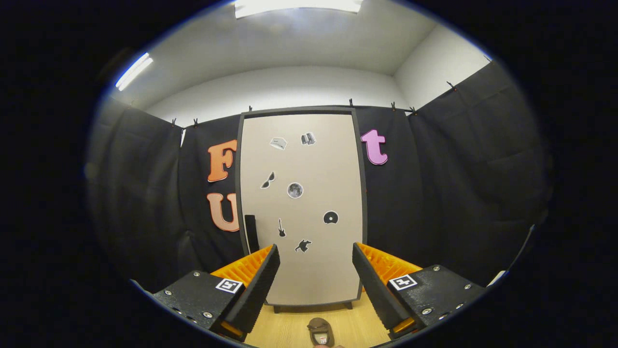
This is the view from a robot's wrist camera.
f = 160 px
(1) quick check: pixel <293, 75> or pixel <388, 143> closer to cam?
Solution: pixel <388, 143>
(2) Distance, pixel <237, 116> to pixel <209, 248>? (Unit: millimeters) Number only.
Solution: 1236
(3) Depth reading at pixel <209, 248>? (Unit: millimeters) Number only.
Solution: 935
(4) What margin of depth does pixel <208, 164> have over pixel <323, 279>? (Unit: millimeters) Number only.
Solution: 589
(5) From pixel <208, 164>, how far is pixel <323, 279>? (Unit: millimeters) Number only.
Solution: 1151
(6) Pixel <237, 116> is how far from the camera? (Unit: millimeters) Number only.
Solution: 1092
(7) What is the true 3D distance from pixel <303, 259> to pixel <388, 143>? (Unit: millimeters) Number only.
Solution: 1153
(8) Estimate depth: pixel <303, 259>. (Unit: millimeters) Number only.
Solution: 436
